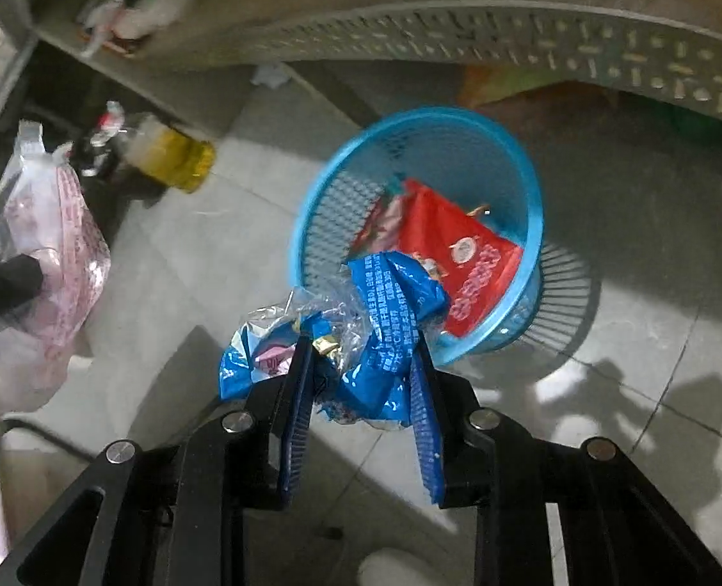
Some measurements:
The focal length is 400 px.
please estimate depth for the red packet seen at (463, 258) About 0.454 m.
please estimate depth for the spot at (78, 20) About 0.579 m.
please estimate depth for the spot at (137, 221) About 1.265 m.
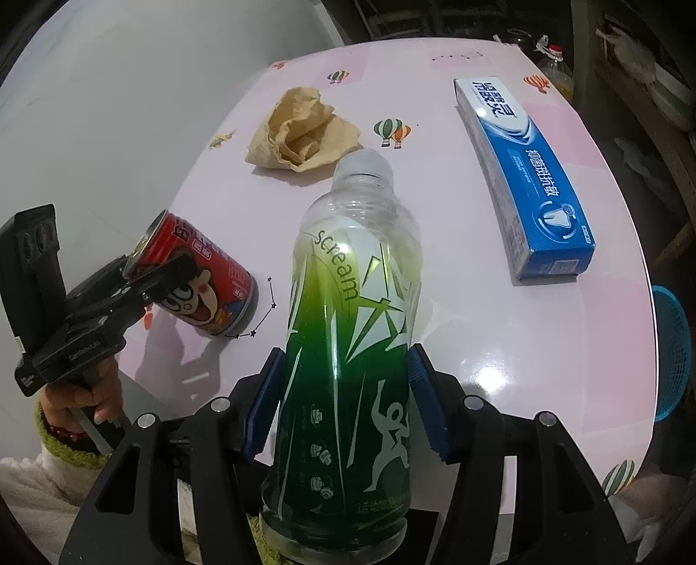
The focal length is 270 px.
please estimate depth for the spot at (171, 428) About 0.066 m.
please estimate depth for the spot at (231, 91) About 0.462 m.
please estimate depth for the green bottle seen at (352, 347) About 0.100 m.
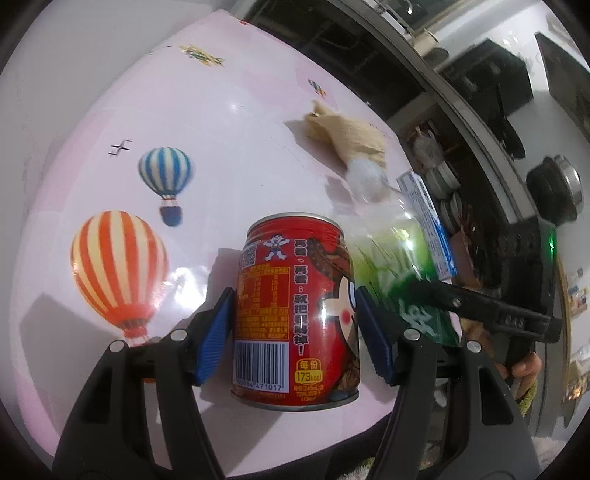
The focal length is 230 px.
please estimate depth for the green sports-drink bottle seen at (398, 259) About 0.157 m.
please estimate depth for the pink balloon-print table seen at (221, 129) About 0.177 m.
please estimate depth for the red drink can seen at (295, 314) About 0.086 m.
